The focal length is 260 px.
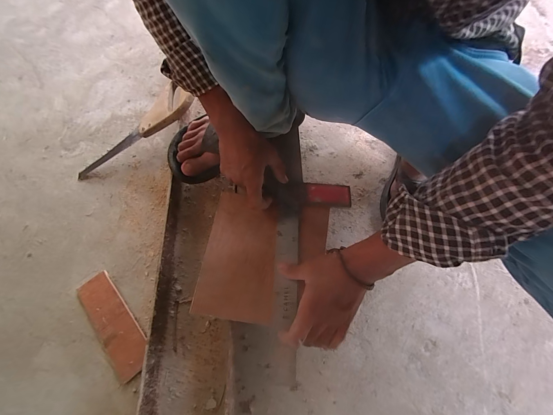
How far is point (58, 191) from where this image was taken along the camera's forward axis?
1.802 ft

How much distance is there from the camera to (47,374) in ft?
1.38

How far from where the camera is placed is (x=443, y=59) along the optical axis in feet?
0.90

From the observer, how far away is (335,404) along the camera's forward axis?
0.42 metres

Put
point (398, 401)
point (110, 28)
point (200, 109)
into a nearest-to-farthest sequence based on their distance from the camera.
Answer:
point (398, 401), point (200, 109), point (110, 28)

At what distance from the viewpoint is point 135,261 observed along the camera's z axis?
0.50 meters

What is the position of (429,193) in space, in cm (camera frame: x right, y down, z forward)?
(15.0, -1.4, 25.7)

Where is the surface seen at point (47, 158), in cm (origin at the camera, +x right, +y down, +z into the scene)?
(-52.7, -11.3, 58.6)

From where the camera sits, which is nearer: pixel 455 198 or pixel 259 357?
pixel 455 198

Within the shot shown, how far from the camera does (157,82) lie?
2.221 feet

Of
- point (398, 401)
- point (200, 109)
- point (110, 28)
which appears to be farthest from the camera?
point (110, 28)

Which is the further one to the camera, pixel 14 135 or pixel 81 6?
pixel 81 6

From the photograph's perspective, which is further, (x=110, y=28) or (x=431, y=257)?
(x=110, y=28)

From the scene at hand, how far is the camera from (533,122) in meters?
0.20

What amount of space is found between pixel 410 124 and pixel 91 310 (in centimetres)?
58.6

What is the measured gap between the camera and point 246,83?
290 millimetres

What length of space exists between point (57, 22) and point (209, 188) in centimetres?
78.3

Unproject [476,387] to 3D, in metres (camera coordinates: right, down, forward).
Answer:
(0.331, 0.299, 0.431)

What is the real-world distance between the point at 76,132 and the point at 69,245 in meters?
0.28

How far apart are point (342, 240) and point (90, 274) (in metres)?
0.49

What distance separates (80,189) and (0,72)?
1.535ft

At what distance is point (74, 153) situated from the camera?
59.1 centimetres

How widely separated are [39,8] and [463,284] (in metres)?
1.36
